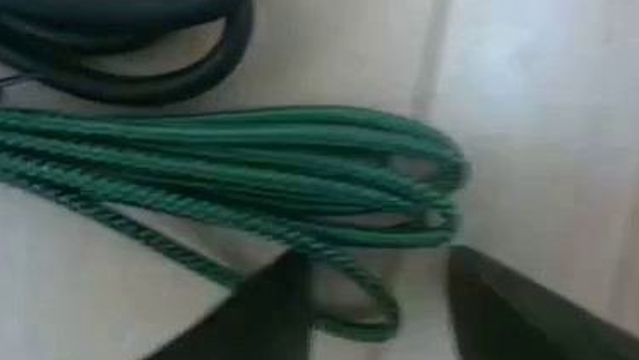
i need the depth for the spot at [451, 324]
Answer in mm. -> 112 mm, roughly.
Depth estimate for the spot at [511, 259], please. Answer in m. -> The depth is 0.110 m.
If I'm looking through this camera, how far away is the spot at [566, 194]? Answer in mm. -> Estimated at 108 mm.
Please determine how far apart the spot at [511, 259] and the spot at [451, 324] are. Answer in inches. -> Around 0.7 in.
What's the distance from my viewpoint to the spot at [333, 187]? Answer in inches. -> About 3.7 in.
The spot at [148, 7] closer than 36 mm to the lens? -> No.
